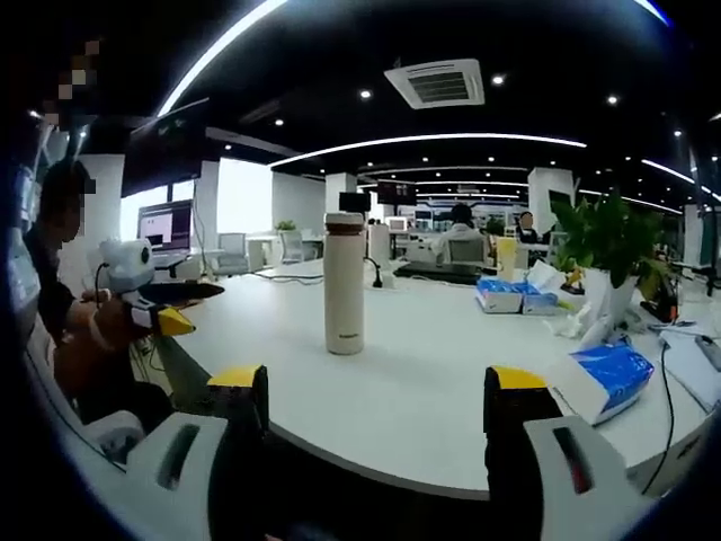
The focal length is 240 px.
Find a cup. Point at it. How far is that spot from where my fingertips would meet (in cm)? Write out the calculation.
Where the fingertips would meet: pixel (392, 359), depth ≈ 12.8 cm
Cup: pixel (344, 292), depth ≈ 35.9 cm
Forward = object depth − fingertip depth = 35.9 − 12.8 = 23.1 cm
Right of the fingertips ≈ -5.5 cm
Down from the fingertips ≈ -1.0 cm
Total distance = √(forward² + right² + down²) = √(23.1² + (-5.5)² + (-1.0)²) = 23.8 cm
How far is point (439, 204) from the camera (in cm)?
561.2
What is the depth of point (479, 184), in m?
5.503
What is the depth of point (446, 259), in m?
2.436
